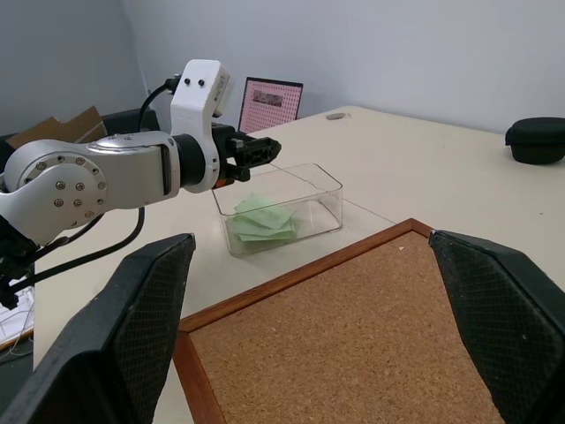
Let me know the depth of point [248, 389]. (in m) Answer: 0.238 m
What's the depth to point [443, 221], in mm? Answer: 417 mm
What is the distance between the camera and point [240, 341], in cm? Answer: 27.7 cm
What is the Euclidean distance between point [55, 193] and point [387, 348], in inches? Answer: 10.1 in
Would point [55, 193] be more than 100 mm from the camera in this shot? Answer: yes
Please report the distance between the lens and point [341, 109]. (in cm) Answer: 94.8 cm
